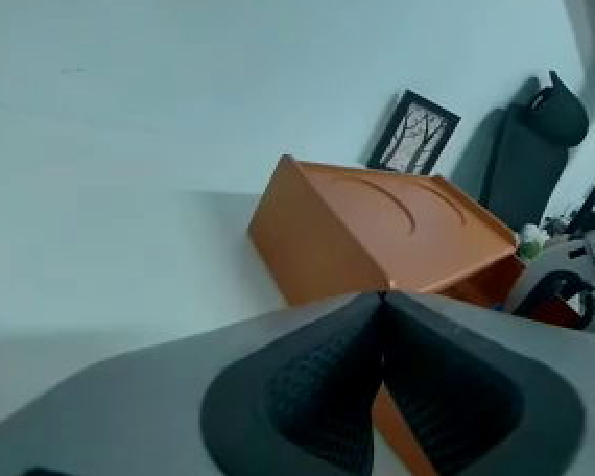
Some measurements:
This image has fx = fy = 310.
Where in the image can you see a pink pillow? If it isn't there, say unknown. unknown
Find out if pixel [209, 324] is farther than 10 centimeters from the camera Yes
When you look at this photo, can you tell me which of the two, pixel [585, 151] or pixel [161, 165], is positioned farther away from the camera that took it? pixel [585, 151]
Point to any container, then give the depth in cm. If it isn't there, say unknown. [381, 234], 24 centimeters
